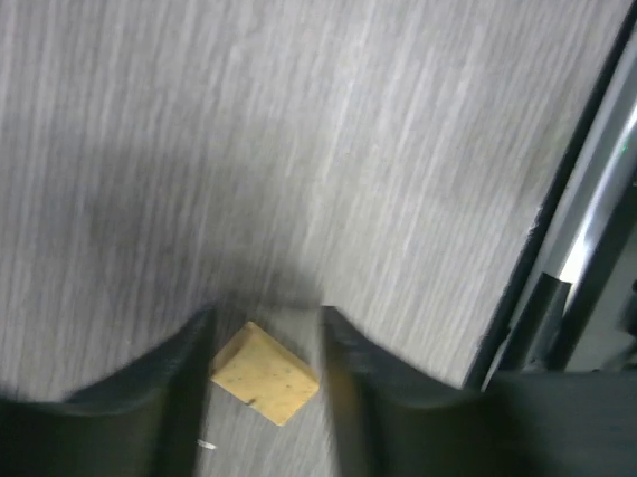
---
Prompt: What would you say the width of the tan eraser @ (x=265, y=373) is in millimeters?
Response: About 22 mm

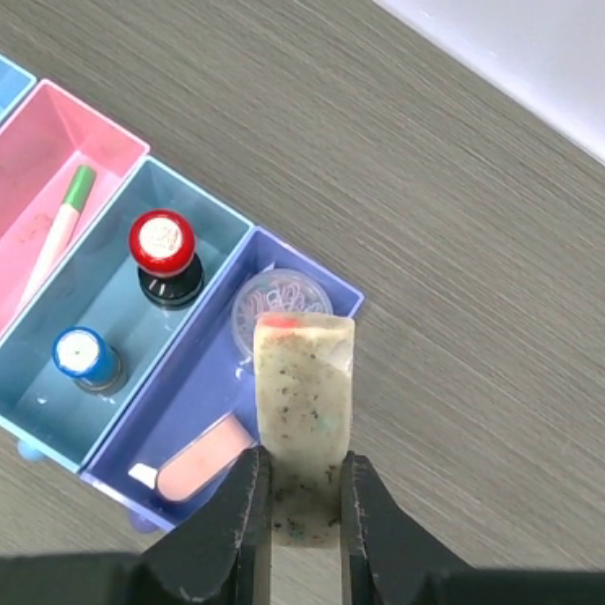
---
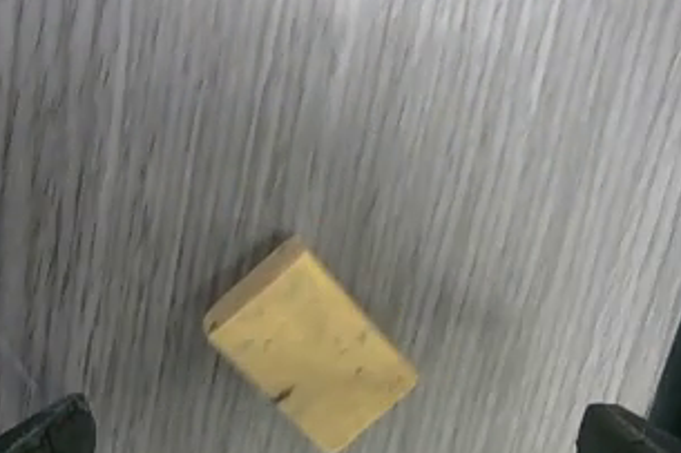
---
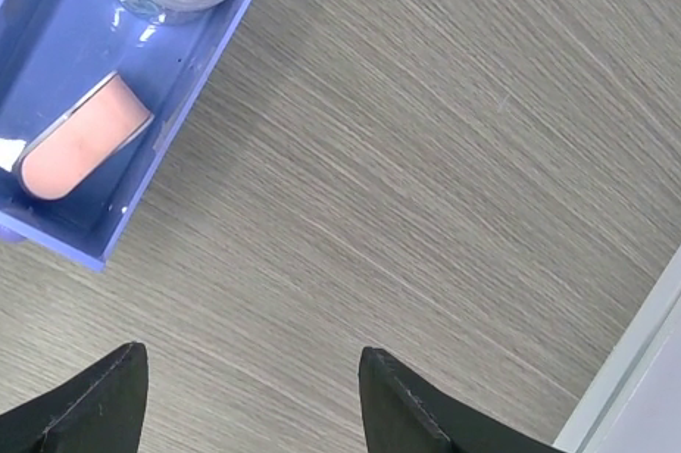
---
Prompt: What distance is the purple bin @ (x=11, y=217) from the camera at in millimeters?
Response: About 203 mm

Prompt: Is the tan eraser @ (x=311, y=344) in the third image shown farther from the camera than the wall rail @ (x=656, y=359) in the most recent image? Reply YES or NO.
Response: NO

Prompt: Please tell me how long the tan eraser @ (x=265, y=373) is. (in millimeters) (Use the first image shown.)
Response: About 34 mm

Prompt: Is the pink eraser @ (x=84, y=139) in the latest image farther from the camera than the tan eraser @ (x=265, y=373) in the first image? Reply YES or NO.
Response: YES

